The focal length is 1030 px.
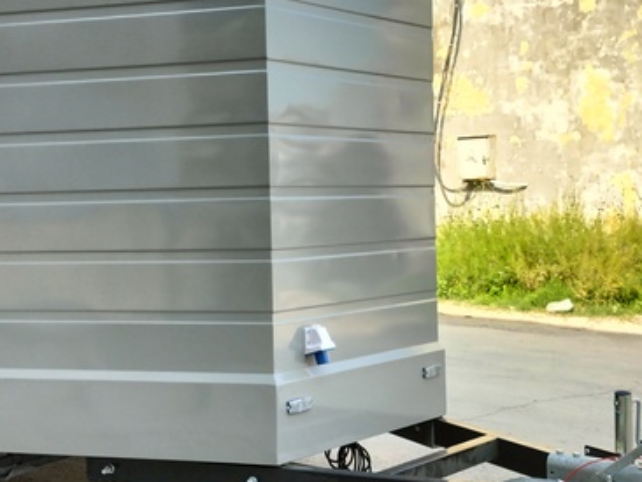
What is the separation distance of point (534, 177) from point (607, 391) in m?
9.47

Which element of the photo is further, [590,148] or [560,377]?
[590,148]

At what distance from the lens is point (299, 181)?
4.06 m

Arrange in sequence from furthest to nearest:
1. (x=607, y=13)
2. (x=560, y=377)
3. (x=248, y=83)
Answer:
1. (x=607, y=13)
2. (x=560, y=377)
3. (x=248, y=83)

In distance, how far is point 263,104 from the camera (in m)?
3.90

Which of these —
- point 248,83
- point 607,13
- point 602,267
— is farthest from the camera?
point 607,13

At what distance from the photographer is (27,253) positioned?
4211mm

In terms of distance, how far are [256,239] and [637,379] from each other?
6.13 metres

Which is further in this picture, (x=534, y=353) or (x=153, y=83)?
(x=534, y=353)

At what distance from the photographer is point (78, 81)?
13.5ft

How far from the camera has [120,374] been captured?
4116mm

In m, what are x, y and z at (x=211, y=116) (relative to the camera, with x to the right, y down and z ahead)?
(-0.43, -0.48, 3.97)

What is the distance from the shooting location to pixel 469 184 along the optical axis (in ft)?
61.1

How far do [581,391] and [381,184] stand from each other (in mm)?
4612

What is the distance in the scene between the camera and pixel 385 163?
4.55 metres

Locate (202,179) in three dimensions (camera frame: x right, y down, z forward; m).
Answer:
(-0.46, -0.24, 3.99)

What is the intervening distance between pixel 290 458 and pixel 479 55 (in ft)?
49.8

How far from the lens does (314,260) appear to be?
4.15m

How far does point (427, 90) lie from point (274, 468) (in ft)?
6.21

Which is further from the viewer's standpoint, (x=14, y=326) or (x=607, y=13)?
(x=607, y=13)

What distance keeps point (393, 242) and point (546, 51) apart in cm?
1362

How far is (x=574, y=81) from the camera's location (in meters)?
17.1

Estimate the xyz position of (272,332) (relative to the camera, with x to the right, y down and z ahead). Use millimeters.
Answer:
(-186, 349, 3935)
